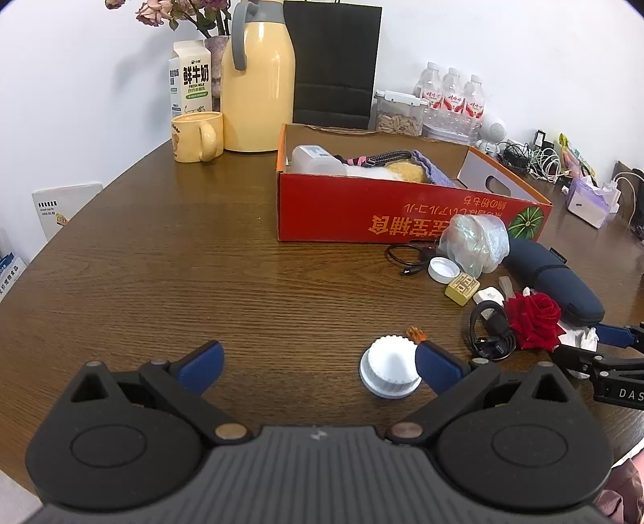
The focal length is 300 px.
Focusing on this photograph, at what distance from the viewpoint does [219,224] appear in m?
0.309

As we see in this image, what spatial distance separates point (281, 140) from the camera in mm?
326

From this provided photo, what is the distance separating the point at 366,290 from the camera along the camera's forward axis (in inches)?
9.65

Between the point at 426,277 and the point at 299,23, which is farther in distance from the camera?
the point at 299,23

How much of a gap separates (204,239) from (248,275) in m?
0.075

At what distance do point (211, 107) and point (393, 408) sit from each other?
634mm

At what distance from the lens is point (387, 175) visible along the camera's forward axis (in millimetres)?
324

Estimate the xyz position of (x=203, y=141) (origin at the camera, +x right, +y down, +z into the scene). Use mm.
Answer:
(-181, -199, 414)

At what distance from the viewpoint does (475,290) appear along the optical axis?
23.9 centimetres

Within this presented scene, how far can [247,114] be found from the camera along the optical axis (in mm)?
464

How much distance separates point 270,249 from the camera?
0.279 meters

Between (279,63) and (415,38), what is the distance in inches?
15.80

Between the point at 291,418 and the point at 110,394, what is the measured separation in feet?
0.373

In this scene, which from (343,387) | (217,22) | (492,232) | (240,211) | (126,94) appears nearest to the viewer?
(343,387)

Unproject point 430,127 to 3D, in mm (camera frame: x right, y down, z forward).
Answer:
(255, -328, 610)

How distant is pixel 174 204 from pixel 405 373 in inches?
12.86

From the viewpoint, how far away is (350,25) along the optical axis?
18.53 inches

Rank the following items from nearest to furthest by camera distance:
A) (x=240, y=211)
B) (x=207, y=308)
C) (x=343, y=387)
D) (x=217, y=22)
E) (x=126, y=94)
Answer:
(x=343, y=387), (x=207, y=308), (x=240, y=211), (x=217, y=22), (x=126, y=94)

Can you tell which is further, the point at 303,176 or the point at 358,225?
the point at 358,225

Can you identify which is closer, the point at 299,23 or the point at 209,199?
the point at 209,199

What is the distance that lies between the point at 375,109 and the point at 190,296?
599 millimetres

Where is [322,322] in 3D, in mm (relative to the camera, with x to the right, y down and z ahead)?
(2, 38, 215)

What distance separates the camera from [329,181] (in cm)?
24.8
